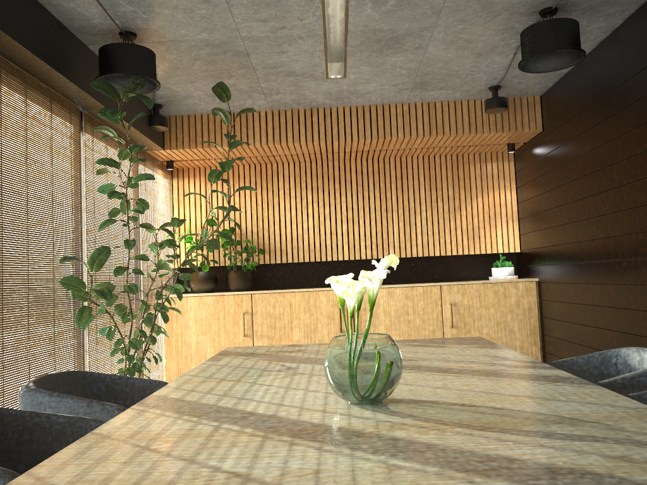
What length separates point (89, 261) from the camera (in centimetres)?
467

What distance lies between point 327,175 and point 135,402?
522cm

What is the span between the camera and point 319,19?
4.55 meters

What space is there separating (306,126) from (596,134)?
3.42 metres

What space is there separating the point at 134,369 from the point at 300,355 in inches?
100

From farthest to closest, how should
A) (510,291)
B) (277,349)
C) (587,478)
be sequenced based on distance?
1. (510,291)
2. (277,349)
3. (587,478)

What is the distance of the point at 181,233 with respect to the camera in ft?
26.2

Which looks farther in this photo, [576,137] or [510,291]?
[510,291]

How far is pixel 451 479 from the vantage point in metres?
1.26

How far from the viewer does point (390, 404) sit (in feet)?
6.60

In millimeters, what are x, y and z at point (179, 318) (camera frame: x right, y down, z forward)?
(-1882, 993, 7305)

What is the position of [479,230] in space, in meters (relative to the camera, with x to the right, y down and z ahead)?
(2.20, -0.17, 7.91)

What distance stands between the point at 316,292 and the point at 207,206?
2.09 metres

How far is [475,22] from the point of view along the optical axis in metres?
4.74

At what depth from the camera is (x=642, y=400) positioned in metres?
2.32

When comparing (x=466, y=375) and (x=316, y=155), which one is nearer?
(x=466, y=375)

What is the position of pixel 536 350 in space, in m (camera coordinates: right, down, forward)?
(2.72, 1.38, 7.16)

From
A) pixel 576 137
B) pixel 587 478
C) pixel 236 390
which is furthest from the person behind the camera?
pixel 576 137

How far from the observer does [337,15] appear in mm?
3197

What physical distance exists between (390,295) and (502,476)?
6.01 metres

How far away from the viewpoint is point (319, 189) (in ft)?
26.2

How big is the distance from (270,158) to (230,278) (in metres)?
1.72

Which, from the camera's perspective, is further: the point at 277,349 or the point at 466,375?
the point at 277,349
